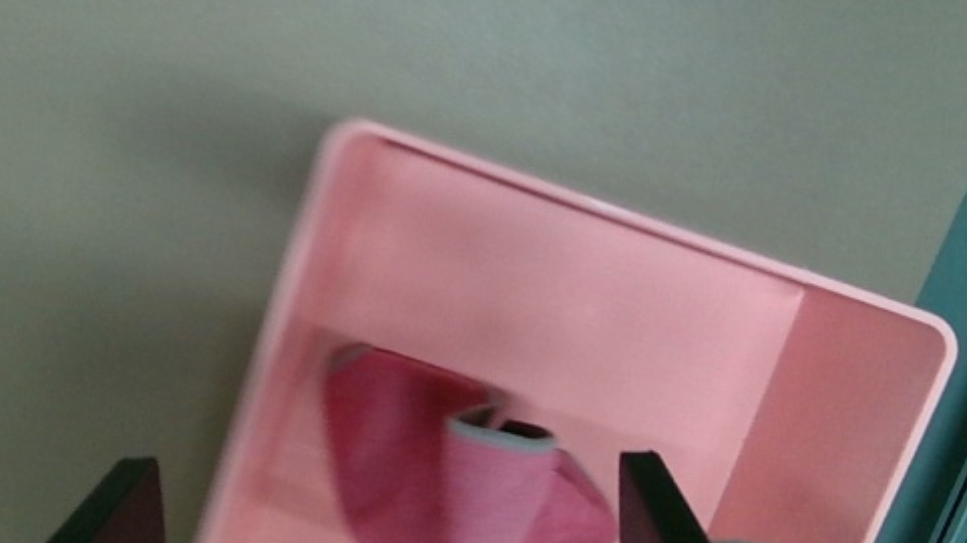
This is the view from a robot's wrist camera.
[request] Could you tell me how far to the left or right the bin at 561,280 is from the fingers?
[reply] 6.9 cm to the right.
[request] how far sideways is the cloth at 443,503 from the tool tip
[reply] 1.1 cm to the right.
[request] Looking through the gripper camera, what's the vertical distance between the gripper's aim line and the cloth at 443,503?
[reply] 8.5 cm down.
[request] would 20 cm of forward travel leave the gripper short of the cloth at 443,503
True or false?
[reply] False.
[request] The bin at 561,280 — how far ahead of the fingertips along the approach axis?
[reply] About 21.0 cm.
